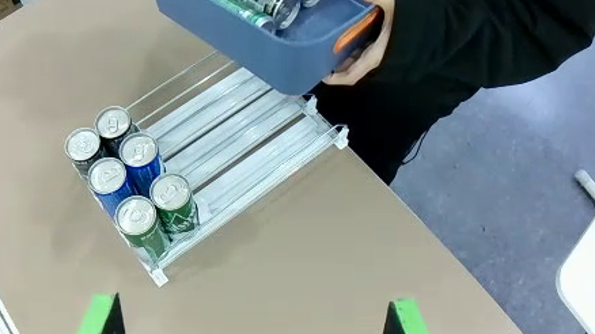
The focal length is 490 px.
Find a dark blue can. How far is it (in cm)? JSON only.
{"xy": [139, 152], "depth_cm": 63.2}
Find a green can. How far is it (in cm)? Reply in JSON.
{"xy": [139, 221], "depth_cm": 59.1}
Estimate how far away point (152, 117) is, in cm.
82.1
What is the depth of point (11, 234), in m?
0.73
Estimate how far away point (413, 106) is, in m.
0.82
